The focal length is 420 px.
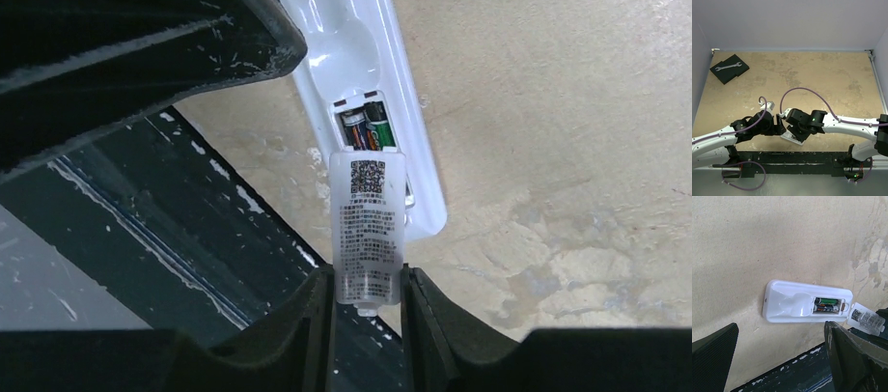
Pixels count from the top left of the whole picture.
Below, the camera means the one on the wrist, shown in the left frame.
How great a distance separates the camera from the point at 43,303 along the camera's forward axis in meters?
0.267

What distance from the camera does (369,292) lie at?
143mm

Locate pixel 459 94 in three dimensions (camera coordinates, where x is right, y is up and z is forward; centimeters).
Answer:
(5.3, 4.6, 18.9)

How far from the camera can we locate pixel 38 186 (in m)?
0.229

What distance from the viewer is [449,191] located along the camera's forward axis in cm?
21.1

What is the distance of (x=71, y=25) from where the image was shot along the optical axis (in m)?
0.064

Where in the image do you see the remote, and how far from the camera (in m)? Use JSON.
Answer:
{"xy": [344, 39], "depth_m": 0.166}

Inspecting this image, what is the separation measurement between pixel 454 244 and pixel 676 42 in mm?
136

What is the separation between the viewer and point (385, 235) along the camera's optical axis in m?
0.136

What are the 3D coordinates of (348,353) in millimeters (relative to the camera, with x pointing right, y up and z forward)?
(2, -98, 263)

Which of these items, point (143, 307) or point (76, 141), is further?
point (143, 307)

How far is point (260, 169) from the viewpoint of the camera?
21.9cm

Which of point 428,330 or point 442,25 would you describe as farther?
point 442,25

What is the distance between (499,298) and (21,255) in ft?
0.907

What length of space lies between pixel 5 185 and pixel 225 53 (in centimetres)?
21.1

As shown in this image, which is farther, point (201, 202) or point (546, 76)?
point (201, 202)

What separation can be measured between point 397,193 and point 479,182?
0.092 meters

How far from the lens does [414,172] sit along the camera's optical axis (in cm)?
18.7
